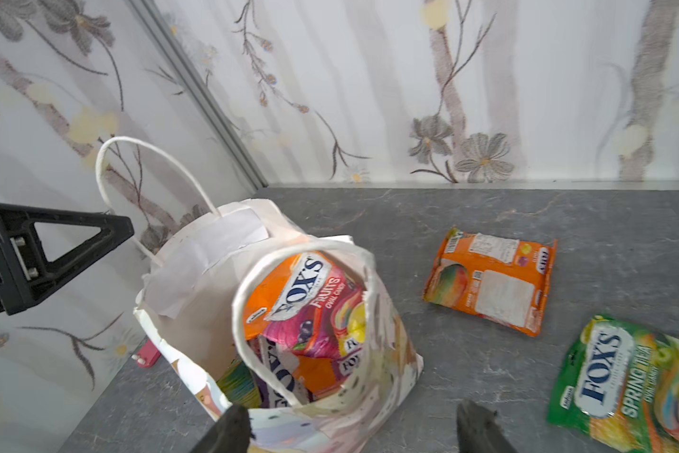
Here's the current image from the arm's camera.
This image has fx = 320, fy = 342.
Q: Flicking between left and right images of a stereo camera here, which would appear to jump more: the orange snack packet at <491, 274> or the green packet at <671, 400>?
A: the green packet
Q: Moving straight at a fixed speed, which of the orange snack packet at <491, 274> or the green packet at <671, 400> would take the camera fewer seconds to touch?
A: the green packet
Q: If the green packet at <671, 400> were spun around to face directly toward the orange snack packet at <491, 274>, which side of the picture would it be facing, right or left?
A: left
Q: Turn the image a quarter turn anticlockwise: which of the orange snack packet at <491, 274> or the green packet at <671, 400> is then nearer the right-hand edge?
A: the green packet
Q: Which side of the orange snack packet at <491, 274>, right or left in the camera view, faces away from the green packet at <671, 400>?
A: left
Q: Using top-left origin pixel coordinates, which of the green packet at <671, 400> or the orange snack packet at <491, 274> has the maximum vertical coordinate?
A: the green packet
